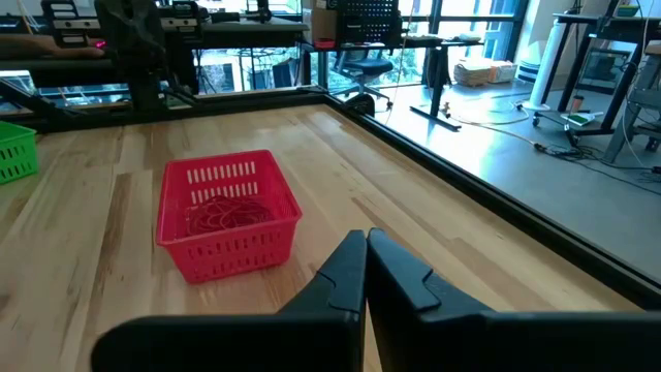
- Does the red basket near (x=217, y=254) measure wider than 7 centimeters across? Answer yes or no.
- Yes.
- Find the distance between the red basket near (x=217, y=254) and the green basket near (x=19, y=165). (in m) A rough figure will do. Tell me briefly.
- The red basket near (x=217, y=254) and the green basket near (x=19, y=165) are 0.37 meters apart.
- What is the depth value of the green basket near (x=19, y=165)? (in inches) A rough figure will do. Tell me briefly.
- The distance between the lens and the green basket near (x=19, y=165) is 17 inches.
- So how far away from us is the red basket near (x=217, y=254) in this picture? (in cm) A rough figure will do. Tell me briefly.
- In this image, the depth of the red basket near (x=217, y=254) is roughly 27 centimeters.
